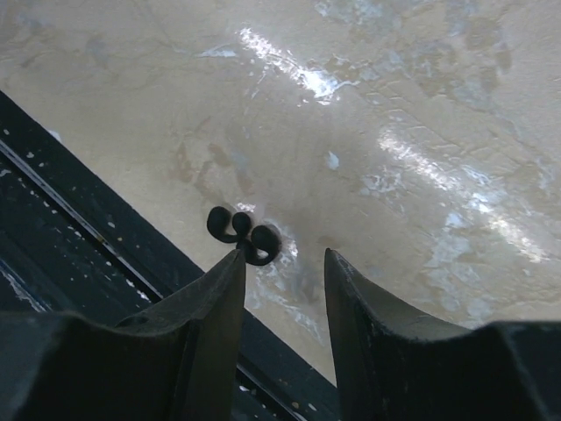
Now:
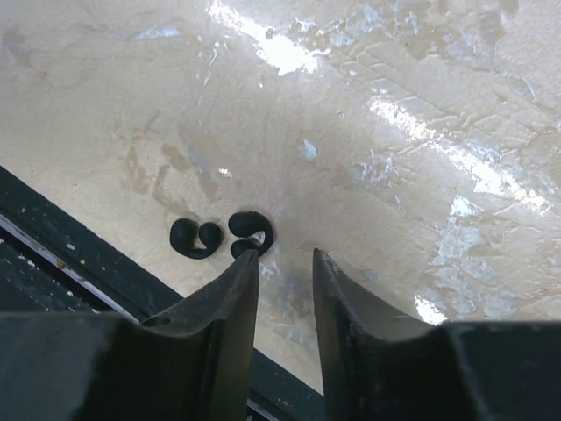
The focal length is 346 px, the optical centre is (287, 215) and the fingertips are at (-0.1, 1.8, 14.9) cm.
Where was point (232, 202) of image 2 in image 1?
[263, 197]
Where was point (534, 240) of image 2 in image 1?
[512, 253]
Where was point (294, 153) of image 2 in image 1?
[320, 162]
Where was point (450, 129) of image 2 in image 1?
[450, 155]
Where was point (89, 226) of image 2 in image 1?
[134, 206]
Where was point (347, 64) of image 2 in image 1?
[371, 94]
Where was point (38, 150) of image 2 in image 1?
[100, 137]
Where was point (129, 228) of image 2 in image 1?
[169, 211]
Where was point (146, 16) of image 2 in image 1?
[210, 38]
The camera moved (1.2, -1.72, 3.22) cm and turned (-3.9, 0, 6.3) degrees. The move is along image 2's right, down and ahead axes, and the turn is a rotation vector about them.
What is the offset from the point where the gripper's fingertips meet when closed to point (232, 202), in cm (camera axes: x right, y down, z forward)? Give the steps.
Same point in image 1: (263, 197)
Lens distortion: small
Without the rotation = (263, 197) rotated by (3.9, 0, -6.3) degrees = (260, 176)
Parallax in x = 260 - 232 = 28 px
Pixels from centre = 260 - 287 = -27 px
Depth = (focal length * move right - pixels from centre * move ahead) / parallax = (346 * 1.2 - (-27) * 3.22) / 28 = (415.2 - (-86.94)) / 28 = 502.14 / 28 = 17.9 cm
Right of the camera = (x - centre x) * depth / focal length = (232 - 287) * 17.9 / 346 = -2.8 cm
Down from the camera = (y - centre y) * depth / focal length = (202 - 215) * 17.9 / 346 = -0.7 cm
Offset = (right, down, depth) - fingertips = (-2.8, -0.7, 17.9) - (-0.1, 1.8, 14.9) = (-2.7, -2.5, 3.0) cm
If I closed now, would that point be between the fingertips? no
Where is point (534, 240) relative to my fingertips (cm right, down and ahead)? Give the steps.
Same point in image 1: (512, 253)
Lens distortion: small
Without the rotation = (512, 253) rotated by (3.9, 0, -6.3) degrees = (513, 205)
Parallax in y = 205 - 240 = -35 px
Pixels from centre = 205 - 215 = -10 px
Depth = (focal length * move down - pixels from centre * move ahead) / parallax = (346 * (-1.72) - (-10) * 3.22) / (-35) = (-595.12 - (-32.2)) / (-35) = -562.92 / (-35) = 16.1 cm
Right of the camera ~ 11.7 cm
Down from the camera ~ 1.2 cm
Offset = (right, down, depth) - fingertips = (11.7, 1.2, 16.1) - (-0.1, 1.8, 14.9) = (11.8, -0.6, 1.2) cm
If I closed now, would that point be between the fingertips? no
